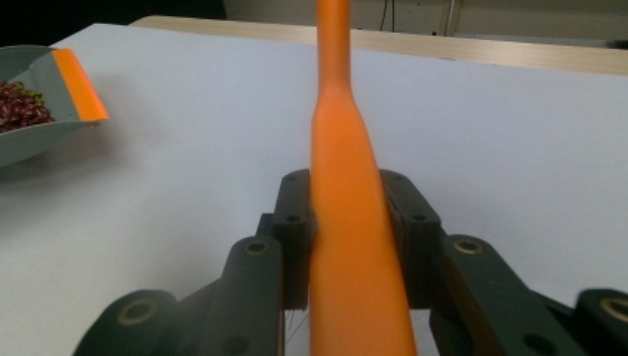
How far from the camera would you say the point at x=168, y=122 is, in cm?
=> 29.6 cm
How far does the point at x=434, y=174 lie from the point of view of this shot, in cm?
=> 21.7 cm
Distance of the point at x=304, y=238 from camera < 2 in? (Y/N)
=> N
